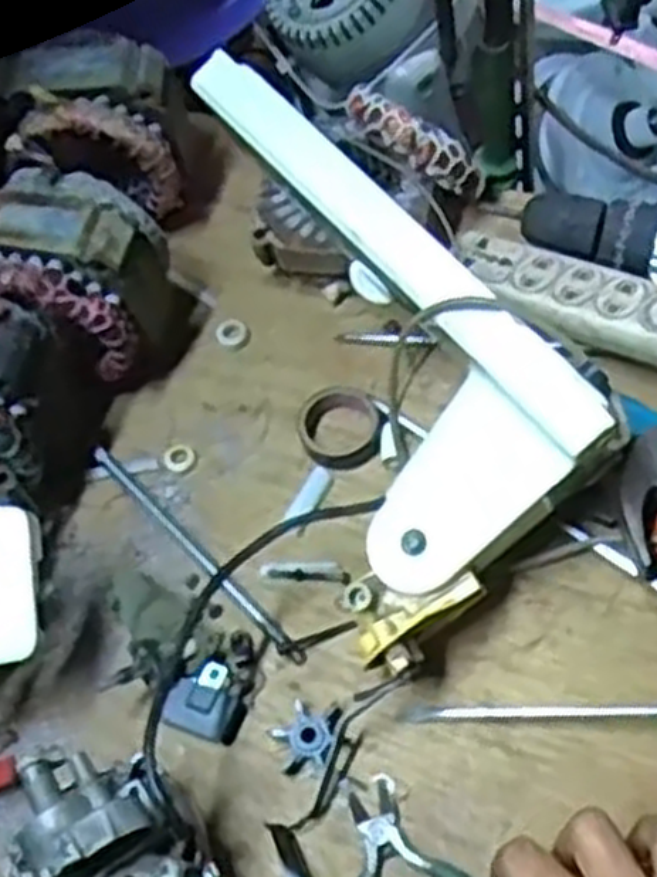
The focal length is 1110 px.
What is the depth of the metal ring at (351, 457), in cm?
64.0
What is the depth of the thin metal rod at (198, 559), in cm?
60.8
